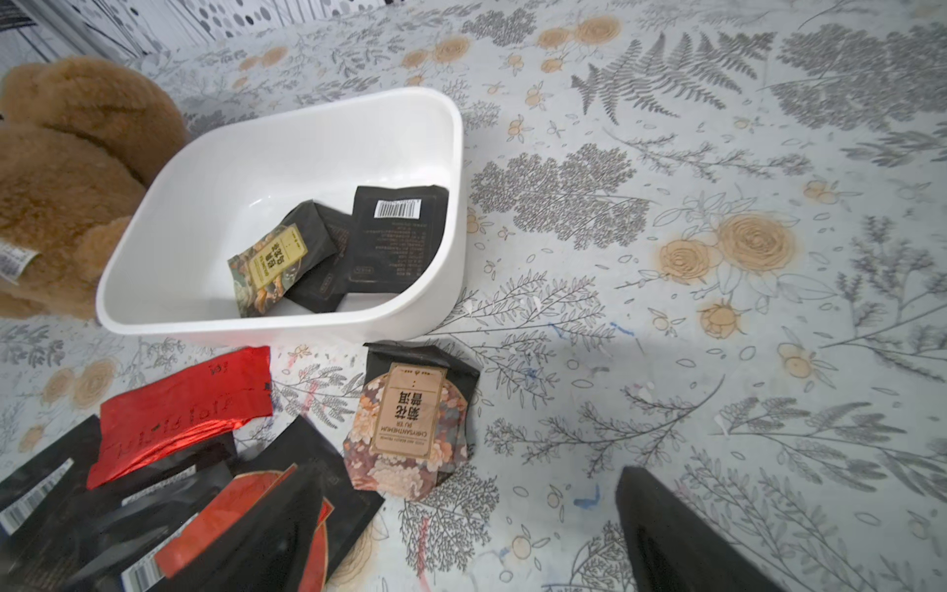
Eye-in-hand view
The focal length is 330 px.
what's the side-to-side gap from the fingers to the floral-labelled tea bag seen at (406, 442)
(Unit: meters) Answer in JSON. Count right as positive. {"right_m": -0.037}
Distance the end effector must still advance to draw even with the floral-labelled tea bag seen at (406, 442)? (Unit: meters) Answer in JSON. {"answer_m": 0.071}
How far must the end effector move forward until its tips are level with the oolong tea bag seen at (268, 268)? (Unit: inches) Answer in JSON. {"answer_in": 7.2}
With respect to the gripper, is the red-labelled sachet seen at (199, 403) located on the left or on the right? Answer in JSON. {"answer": "left"}
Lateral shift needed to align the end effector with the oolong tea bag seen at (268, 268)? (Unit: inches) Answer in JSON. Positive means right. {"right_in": -6.4}
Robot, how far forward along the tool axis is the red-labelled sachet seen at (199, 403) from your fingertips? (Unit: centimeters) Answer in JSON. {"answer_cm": 9.5}
